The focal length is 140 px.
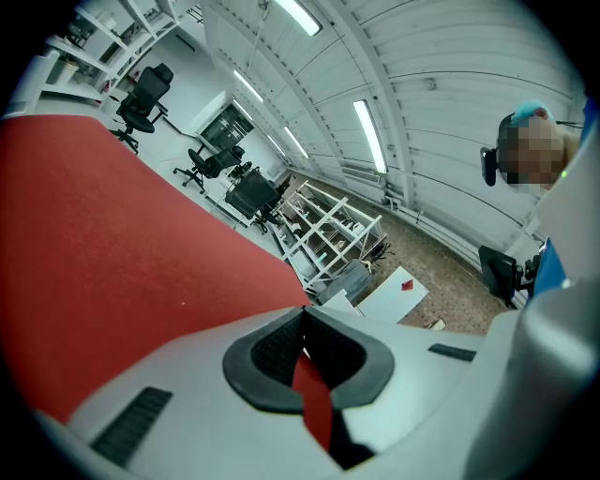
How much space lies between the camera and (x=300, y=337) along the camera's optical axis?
0.326 feet

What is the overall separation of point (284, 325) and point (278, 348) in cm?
1.6

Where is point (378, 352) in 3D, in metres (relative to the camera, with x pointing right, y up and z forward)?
(0.035, -0.051, 0.050)

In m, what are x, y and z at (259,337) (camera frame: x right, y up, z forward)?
(-0.022, -0.051, 0.064)

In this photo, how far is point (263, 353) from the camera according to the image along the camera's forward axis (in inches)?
2.54

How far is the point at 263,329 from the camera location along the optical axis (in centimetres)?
7.1

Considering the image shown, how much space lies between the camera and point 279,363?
7.9 cm

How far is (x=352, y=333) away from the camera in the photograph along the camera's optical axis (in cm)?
6.7

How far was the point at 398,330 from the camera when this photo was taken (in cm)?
6.3

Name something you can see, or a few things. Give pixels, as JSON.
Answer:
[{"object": "white shelf", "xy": [328, 230]}, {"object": "table", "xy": [113, 245]}]

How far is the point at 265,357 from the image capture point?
66 mm

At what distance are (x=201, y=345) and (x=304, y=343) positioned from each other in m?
0.08

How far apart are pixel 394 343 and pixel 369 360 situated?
1.8 cm

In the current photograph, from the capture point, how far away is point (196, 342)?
53 mm
